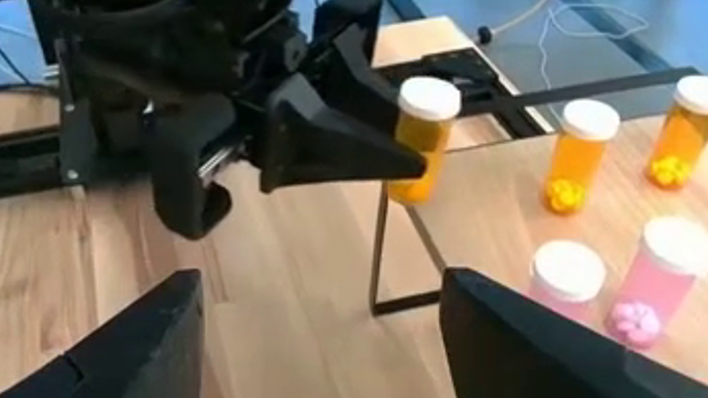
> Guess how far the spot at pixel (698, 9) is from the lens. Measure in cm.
264.3 cm.
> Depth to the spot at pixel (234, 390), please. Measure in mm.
456 mm.
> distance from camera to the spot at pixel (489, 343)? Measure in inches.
3.5 in.
